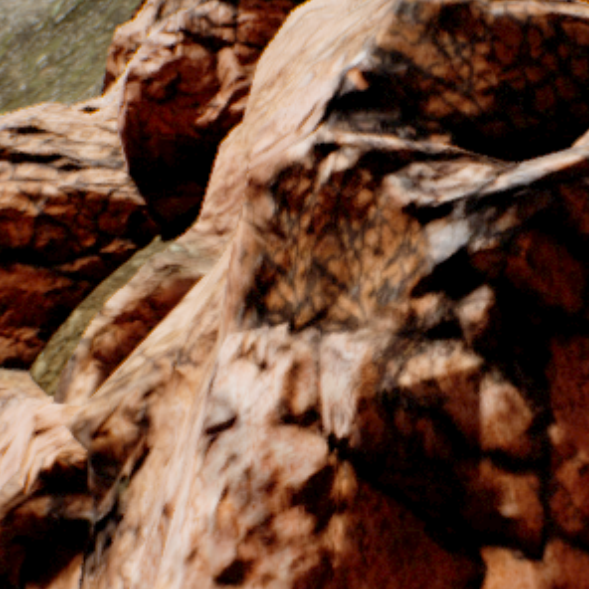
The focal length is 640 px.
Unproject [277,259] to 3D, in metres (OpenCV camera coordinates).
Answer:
(-0.21, -0.54, 10.46)

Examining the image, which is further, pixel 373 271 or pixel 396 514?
pixel 373 271

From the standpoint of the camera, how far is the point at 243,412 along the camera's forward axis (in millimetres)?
9306

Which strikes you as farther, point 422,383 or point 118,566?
point 118,566

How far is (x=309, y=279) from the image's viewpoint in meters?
9.89

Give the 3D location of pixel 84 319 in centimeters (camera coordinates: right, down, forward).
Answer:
(-829, 110, 2701)

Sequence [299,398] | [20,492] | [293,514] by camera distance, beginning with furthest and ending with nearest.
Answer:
[20,492], [299,398], [293,514]

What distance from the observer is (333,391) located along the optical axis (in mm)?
8710

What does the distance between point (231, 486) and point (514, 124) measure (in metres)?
7.27

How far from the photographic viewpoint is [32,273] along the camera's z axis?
94.2 feet

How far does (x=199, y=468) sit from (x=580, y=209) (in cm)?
634

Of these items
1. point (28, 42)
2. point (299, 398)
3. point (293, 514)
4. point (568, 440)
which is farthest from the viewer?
point (28, 42)

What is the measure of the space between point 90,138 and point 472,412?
29416 millimetres

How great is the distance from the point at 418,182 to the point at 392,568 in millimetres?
5398

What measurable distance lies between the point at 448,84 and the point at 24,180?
24.5 meters

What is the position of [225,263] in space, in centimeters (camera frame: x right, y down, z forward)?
(-165, -74, 1672)

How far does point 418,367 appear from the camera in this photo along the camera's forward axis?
26.6 ft

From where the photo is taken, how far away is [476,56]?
10.7 metres

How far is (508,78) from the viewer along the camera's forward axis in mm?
10520

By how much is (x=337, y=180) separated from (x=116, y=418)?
957cm

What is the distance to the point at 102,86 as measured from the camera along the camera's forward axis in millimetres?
47121

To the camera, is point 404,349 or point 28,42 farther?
point 28,42

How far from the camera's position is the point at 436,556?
7760 millimetres
